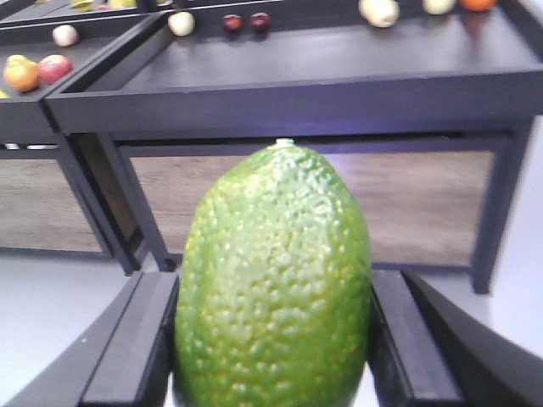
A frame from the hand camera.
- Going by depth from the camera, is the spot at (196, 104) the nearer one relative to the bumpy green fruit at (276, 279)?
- No.
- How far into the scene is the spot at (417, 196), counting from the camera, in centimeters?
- I'd estimate 107.6 cm.
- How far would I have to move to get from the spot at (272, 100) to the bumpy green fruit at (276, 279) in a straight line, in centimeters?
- They're about 83.7 cm apart.
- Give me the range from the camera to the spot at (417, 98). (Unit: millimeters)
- Approximately 842 mm.
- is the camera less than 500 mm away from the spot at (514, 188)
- No.
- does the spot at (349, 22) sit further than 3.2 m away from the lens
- No.
